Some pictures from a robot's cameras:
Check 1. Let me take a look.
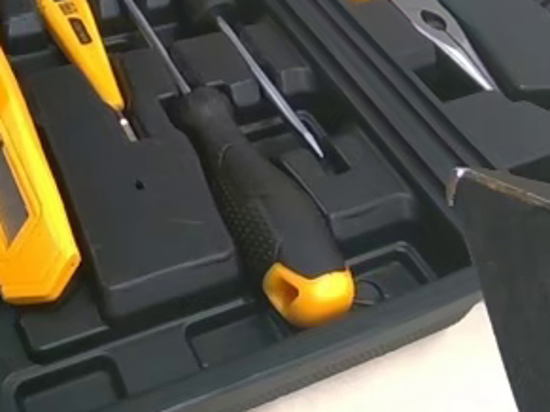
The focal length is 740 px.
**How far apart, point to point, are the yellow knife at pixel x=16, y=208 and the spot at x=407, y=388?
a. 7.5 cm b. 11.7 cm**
b

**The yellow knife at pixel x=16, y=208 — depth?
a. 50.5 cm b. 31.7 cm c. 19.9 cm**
c

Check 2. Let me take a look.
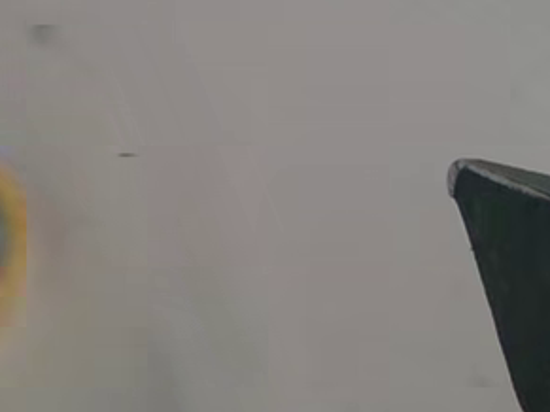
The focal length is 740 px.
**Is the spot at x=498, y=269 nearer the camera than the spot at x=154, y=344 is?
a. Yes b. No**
a

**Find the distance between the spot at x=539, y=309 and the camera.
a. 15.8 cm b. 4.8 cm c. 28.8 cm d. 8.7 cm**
d

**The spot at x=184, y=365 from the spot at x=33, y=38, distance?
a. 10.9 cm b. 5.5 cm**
a

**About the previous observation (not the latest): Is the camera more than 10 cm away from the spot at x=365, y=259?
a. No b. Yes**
b

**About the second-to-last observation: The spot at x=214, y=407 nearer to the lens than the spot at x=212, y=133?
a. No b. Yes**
b

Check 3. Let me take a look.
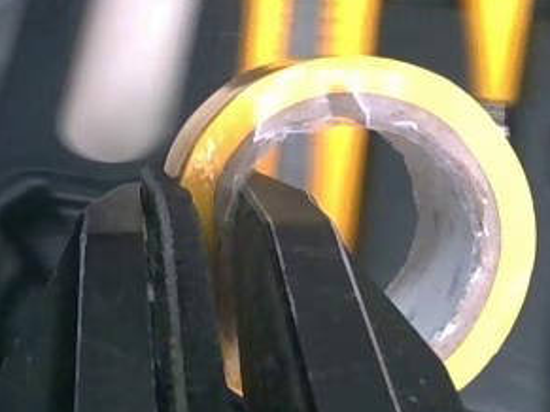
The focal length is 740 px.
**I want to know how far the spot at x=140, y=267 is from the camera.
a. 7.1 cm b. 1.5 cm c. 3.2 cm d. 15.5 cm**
a

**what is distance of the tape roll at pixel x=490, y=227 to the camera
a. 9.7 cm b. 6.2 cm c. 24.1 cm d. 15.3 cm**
a

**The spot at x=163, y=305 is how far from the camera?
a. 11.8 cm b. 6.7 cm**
b

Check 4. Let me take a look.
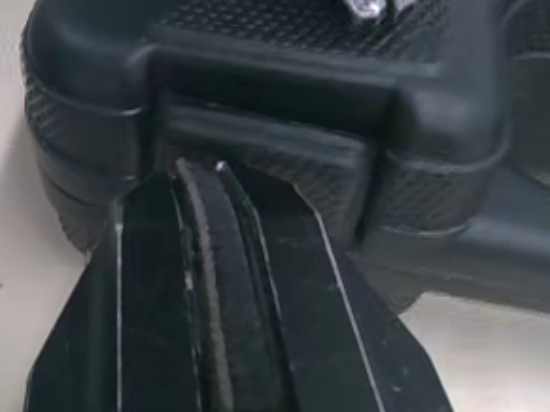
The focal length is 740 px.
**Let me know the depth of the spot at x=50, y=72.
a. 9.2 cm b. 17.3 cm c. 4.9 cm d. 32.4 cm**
a

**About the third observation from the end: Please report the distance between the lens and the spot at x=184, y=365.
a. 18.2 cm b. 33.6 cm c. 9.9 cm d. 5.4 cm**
a

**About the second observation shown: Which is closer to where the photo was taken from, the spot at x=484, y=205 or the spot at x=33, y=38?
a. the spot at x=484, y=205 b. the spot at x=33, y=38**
a

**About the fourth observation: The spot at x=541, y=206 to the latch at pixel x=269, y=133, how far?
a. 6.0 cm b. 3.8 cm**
b

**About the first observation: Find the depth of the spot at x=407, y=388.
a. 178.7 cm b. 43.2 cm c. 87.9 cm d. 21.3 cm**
d

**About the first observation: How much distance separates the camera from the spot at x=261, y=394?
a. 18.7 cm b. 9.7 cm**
a

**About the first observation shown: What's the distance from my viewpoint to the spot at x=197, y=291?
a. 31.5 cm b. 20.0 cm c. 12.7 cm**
b

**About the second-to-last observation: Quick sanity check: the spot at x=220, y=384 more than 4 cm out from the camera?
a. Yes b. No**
a

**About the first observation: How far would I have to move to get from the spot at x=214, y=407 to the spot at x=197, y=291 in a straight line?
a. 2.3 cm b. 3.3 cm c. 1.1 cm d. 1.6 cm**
b

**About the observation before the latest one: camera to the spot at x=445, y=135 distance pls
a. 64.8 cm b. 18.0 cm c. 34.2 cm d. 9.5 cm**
d

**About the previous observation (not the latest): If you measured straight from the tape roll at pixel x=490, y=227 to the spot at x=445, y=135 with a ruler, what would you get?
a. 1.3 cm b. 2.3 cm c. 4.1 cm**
a

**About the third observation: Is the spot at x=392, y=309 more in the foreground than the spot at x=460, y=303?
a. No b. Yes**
b

